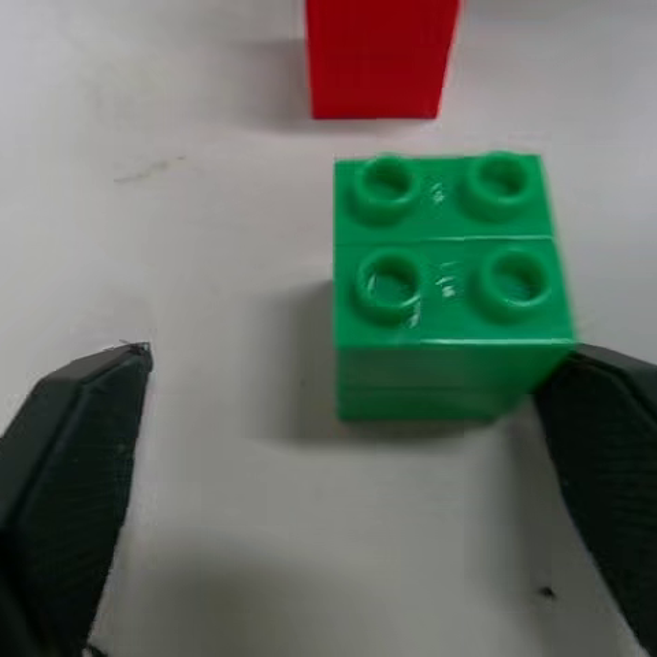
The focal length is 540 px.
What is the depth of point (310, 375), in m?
0.106
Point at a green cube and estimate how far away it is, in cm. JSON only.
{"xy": [455, 318], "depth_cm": 7.4}
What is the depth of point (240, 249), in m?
0.120
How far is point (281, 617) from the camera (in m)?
0.088
